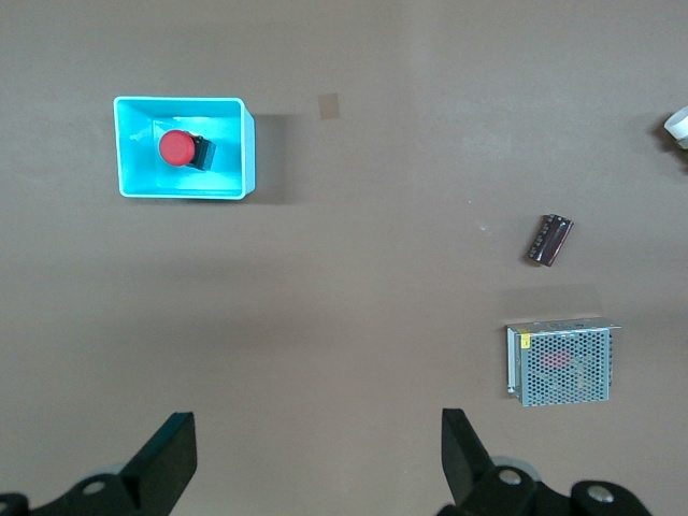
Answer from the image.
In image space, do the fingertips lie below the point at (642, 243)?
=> Yes
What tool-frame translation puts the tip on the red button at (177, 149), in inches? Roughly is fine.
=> Left 7in, up 6in and forward 12in
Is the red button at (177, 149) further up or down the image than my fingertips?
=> Up
